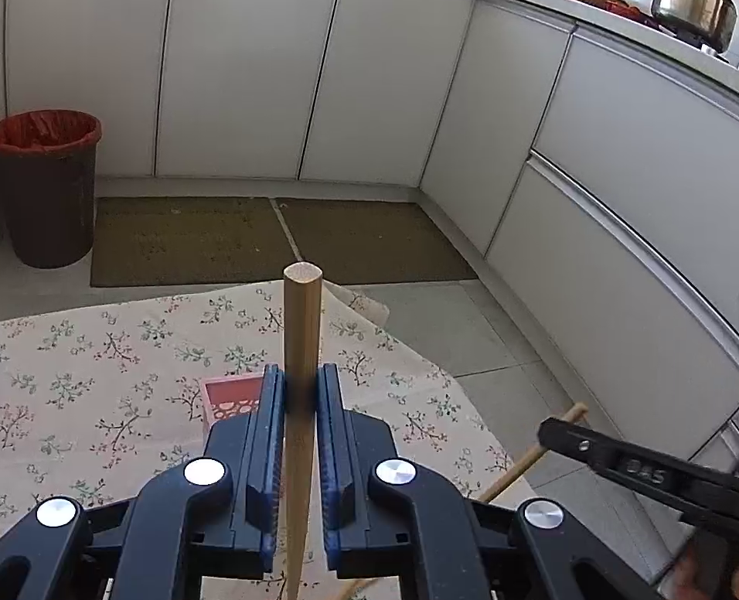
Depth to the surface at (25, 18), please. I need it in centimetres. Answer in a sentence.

Relative to the camera, the surface at (25, 18) sits at a depth of 71.6 cm.

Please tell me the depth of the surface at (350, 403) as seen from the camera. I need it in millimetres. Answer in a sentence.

In this image, the depth of the surface at (350, 403) is roughly 537 mm.

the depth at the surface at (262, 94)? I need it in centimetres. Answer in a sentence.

Seen from the camera, the surface at (262, 94) lies at a depth of 110.0 cm.

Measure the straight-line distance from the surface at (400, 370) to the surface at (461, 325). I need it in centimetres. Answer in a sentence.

Going straight from the surface at (400, 370) to the surface at (461, 325) covers 57.7 cm.

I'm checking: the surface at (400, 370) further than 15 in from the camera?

yes

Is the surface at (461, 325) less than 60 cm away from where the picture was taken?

no

